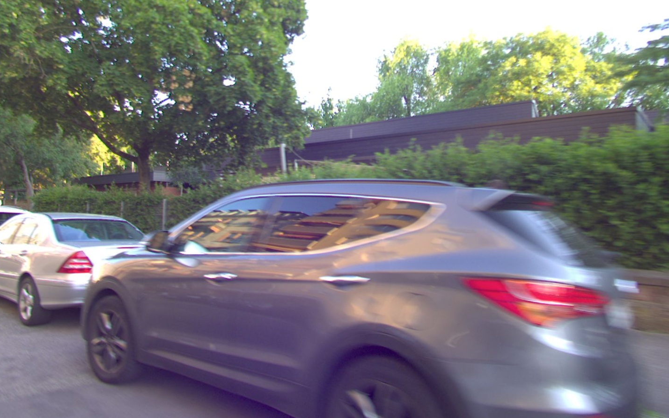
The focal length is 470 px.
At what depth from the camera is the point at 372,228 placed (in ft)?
8.60

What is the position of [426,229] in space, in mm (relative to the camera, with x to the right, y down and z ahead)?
(487, 101, 2525)

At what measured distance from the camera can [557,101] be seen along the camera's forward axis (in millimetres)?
30944

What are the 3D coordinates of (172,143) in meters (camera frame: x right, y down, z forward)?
(-5.34, -2.09, 15.04)

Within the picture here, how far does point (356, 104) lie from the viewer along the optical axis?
151ft

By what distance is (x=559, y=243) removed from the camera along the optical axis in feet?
7.65

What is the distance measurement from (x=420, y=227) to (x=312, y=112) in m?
10.4

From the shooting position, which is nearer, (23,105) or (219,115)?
(219,115)

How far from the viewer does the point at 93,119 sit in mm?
15654

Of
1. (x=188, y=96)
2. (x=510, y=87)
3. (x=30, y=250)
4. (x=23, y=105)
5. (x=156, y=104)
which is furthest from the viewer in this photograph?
(x=510, y=87)

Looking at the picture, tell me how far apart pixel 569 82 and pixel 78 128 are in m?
31.0

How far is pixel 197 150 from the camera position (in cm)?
1505

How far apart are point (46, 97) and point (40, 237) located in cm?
1046

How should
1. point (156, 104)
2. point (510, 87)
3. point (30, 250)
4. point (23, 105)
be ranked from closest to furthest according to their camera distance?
point (30, 250), point (156, 104), point (23, 105), point (510, 87)

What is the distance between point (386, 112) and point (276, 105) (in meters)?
38.5

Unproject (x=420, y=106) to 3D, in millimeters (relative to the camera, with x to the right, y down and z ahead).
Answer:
(8110, -9443, 44403)

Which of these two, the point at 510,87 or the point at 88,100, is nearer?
the point at 88,100

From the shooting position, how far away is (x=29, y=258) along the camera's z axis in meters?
5.79

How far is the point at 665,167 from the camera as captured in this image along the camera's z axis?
6256 mm

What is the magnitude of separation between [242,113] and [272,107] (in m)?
2.30

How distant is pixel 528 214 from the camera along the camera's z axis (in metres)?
2.45

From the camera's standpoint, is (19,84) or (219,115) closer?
(219,115)

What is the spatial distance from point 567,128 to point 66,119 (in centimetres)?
1499
